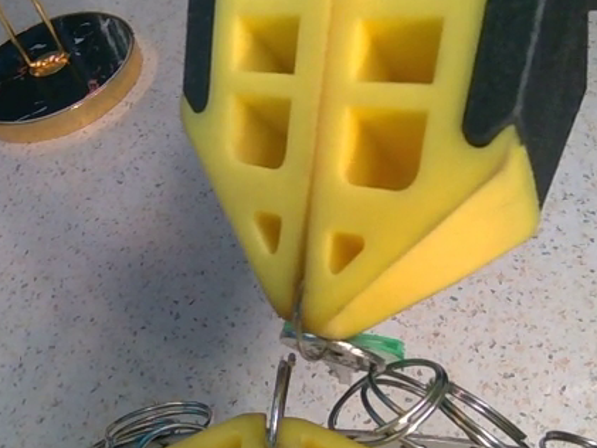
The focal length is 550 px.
Question: Looking at this photo, would you say the surface at (265, 332) is nearer to the camera than the surface at (523, 107)? Yes or no?
Answer: no

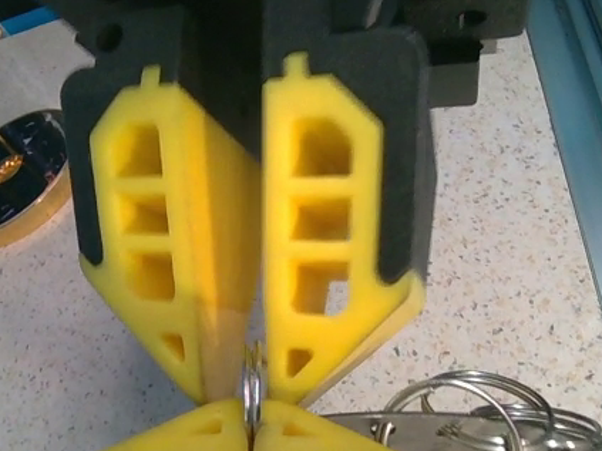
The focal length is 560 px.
Question: Looking at this photo, would you say the surface at (349, 262) is nearer to the camera than the surface at (439, 280)? Yes or no?
Answer: yes

